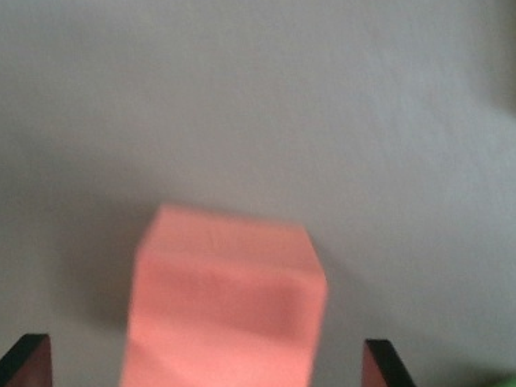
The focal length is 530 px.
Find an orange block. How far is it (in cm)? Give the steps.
Position in the image: (219, 341)
Edge pixels: (129, 312), (319, 337)
Size in pixels = sqrt((319 - 129)**2 + (337 - 312)**2) = 192 px
True size ~ 6.2 cm
Depth = focal length * true size / size in pixels = 530 * 6.2 / 192 = 17.1 cm
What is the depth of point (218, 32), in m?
0.211
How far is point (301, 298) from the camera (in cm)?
16.9
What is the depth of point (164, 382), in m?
0.173
